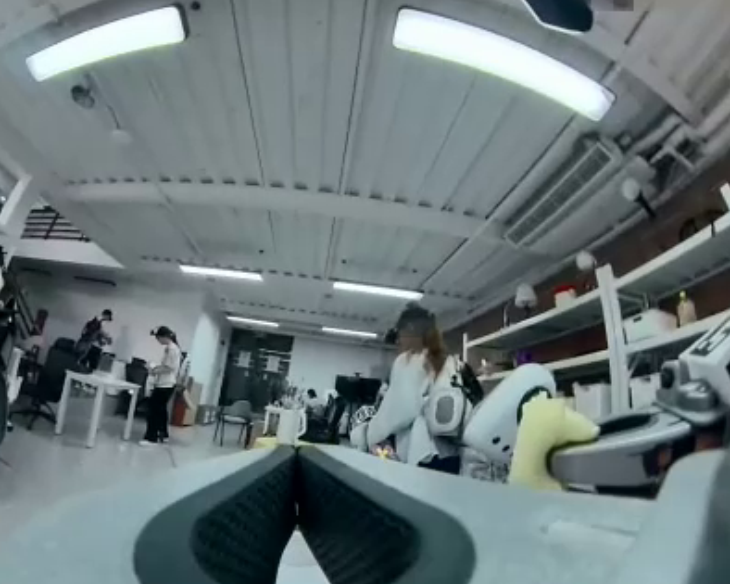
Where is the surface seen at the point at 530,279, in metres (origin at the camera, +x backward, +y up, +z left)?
(-3.352, 0.169, -2.033)

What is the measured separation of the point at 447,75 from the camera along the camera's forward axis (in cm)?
153.3

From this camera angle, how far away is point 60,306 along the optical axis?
2.971m

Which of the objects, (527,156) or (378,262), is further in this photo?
(378,262)

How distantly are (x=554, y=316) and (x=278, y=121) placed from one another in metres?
2.634

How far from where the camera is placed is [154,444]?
2605 millimetres

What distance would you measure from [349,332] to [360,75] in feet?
12.371

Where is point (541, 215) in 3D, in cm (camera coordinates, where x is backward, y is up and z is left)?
(-231.3, 64.9, -154.1)

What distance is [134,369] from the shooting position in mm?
3457

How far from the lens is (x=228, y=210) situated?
9.176 ft

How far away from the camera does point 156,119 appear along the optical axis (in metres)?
1.642

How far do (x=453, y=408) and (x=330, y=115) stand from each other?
1.963 m

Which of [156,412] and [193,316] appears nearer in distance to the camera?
[156,412]

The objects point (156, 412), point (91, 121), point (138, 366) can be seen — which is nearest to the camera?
point (91, 121)

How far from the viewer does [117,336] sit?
3.396 m

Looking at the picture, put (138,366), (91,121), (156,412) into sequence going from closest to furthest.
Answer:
(91,121)
(156,412)
(138,366)

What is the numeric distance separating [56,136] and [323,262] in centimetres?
348.3

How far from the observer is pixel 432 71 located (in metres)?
1.518

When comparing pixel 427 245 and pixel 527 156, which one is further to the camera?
pixel 427 245

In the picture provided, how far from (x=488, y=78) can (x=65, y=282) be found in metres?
6.246

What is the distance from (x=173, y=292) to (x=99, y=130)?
303.1cm

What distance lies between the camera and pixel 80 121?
1.424 m

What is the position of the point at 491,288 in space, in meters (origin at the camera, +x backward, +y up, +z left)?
(-4.209, 0.065, -1.905)
